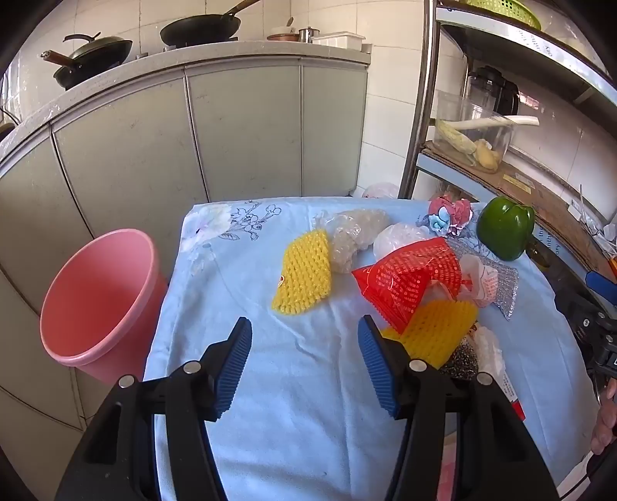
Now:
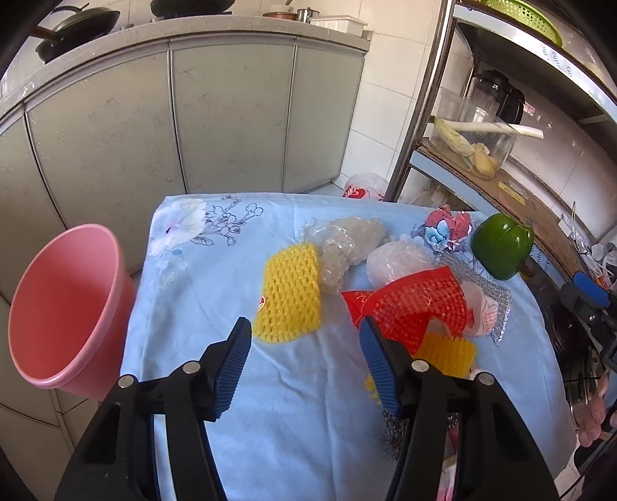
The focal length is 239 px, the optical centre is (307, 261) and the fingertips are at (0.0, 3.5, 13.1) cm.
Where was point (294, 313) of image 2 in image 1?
[309, 285]
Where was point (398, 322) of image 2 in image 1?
[397, 282]
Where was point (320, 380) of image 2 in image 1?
[333, 347]
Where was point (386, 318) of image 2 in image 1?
[387, 281]
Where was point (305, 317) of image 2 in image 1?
[320, 288]
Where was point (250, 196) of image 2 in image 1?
[269, 200]
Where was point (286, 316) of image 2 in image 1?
[302, 289]
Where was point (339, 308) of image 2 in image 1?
[350, 285]
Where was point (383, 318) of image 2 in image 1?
[385, 281]
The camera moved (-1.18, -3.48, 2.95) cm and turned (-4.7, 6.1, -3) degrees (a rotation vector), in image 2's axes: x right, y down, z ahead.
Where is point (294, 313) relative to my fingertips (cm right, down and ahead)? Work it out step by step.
Same point in image 1: (309, 285)
Lens distortion: small
Without the rotation = (309, 285) rotated by (4.7, -6.1, 3) degrees = (283, 265)
Disparity in y = 265 - 313 = -48 px
Pixels from centre = 265 - 261 = 4 px
Depth = (focal length * move down - pixels from centre * move ahead) / disparity = (239 * (-3.48) - 4 * 2.95) / (-48) = (-831.72 - 11.8) / (-48) = -843.52 / (-48) = 17.6 cm
Right of the camera = (x - centre x) * depth / focal length = (294 - 307) * 17.6 / 239 = -1.0 cm
Down from the camera = (y - centre y) * depth / focal length = (313 - 261) * 17.6 / 239 = 3.8 cm
Offset = (right, down, depth) - fingertips = (-1.0, 3.8, 17.6) - (0.0, 3.5, 13.1) = (-1.0, 0.3, 4.5) cm
Is that point where the fingertips would close? no
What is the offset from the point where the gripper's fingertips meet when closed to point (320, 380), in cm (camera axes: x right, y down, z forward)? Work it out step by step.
Same point in image 1: (333, 347)
Lens distortion: too large to triangulate
Depth by eye ~ 16.5 cm
Right of the camera ~ 1.0 cm
Down from the camera ~ 9.1 cm
Offset = (right, down, depth) - fingertips = (1.0, 9.1, 16.5) - (0.0, 3.5, 13.1) = (1.0, 5.6, 3.4) cm
Is that point where the fingertips would close? no
